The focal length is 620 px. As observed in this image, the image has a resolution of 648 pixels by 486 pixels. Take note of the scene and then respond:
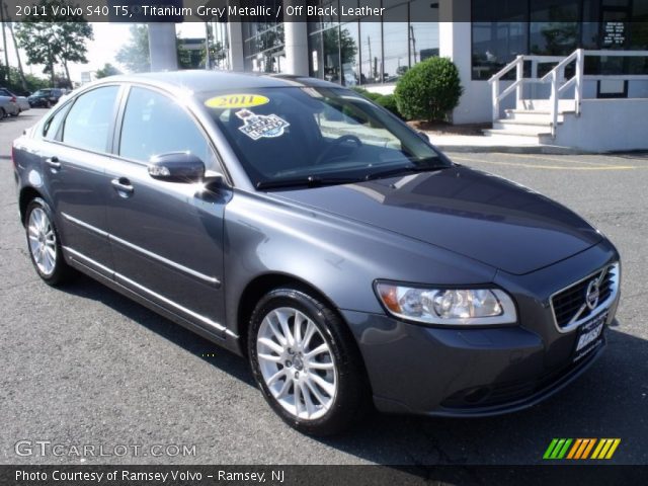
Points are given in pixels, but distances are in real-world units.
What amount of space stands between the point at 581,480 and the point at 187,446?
1726 millimetres

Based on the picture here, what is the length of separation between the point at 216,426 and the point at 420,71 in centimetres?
1342

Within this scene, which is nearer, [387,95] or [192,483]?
[192,483]

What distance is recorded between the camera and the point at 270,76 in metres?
4.20

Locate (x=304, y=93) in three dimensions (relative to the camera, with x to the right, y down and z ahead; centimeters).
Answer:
(-13, -97, 399)

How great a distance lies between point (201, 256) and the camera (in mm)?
3209

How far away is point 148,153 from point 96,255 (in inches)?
34.9

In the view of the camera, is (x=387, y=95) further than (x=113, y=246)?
Yes

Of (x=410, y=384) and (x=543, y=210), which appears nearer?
(x=410, y=384)

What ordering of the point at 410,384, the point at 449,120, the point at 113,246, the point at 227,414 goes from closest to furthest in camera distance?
1. the point at 410,384
2. the point at 227,414
3. the point at 113,246
4. the point at 449,120

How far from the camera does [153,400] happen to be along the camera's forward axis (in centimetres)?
324

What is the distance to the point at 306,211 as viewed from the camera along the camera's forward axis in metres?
2.88

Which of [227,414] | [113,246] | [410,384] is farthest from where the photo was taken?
[113,246]

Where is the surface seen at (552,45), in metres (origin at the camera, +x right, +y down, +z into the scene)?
(5.95, -5.16, 16.08)

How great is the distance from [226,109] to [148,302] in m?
1.24

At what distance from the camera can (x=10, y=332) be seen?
13.6ft

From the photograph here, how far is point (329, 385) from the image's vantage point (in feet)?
8.94

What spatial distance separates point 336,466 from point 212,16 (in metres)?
43.9

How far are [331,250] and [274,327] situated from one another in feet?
1.75

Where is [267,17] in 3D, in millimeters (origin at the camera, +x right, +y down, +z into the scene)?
(-2875, -11528, 31578)

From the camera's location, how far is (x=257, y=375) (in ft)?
10.0

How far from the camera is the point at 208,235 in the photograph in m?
3.16

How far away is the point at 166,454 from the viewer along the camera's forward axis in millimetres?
2793
